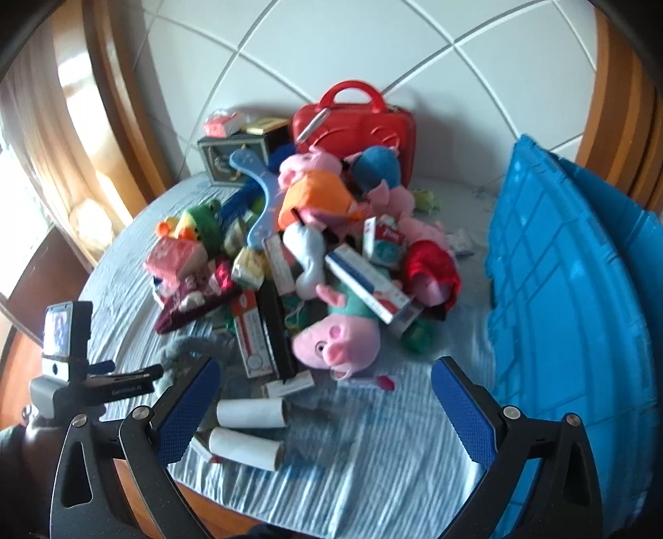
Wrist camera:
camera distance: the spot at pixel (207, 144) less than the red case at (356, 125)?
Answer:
nope
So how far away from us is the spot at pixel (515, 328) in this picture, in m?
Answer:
I'd estimate 0.237 meters.
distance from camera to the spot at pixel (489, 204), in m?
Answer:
Around 0.622 meters.
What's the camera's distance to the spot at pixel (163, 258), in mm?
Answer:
I'd estimate 440 millimeters.
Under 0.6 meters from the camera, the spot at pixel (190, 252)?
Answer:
yep
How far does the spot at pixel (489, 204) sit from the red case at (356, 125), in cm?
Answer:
They're about 44.9 centimeters apart.
